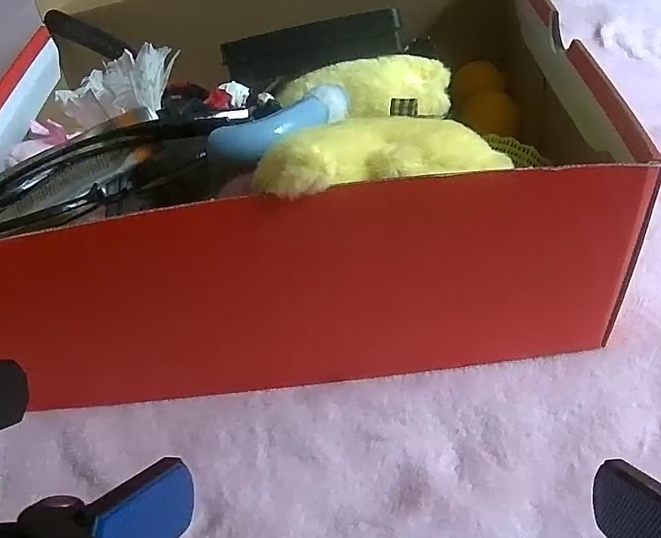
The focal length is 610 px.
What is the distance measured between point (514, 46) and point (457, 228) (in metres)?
0.211

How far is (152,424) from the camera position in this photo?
0.299 metres

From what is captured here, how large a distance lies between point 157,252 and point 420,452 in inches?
5.68

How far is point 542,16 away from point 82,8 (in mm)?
313

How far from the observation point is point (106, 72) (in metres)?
0.324

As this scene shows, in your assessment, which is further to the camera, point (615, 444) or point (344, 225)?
point (615, 444)

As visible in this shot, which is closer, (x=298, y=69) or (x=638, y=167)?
(x=638, y=167)

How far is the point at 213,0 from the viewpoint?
1.284ft

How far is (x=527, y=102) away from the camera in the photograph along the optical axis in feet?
1.215

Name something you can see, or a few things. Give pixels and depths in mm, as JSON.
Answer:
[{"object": "yellow plush toy", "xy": [379, 143], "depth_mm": 225}]

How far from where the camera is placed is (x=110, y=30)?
39.9cm

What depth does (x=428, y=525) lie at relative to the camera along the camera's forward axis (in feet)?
0.810

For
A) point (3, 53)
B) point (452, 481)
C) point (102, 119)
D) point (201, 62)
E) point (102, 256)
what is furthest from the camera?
point (3, 53)

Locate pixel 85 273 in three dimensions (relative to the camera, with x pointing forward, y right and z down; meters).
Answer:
(0.240, -0.100, 0.000)

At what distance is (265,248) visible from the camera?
236mm

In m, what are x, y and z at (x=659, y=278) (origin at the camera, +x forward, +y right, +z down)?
(0.313, 0.183, 0.003)

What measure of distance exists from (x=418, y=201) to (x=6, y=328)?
19.4cm

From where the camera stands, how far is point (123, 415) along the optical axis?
1.000 ft
